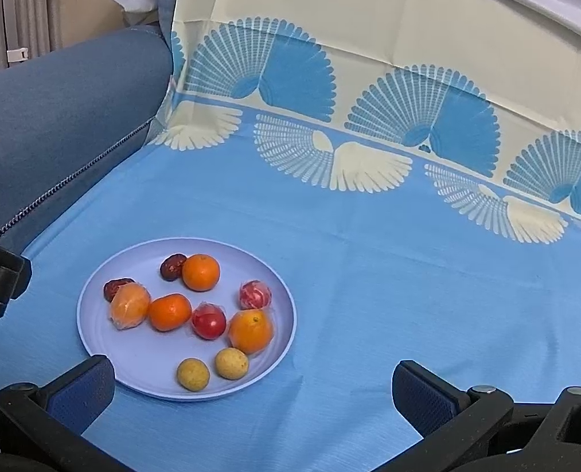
orange in frame:
Y
pixel (401, 49) depth value:
65.6 centimetres
mandarin pixel:
(170, 312)
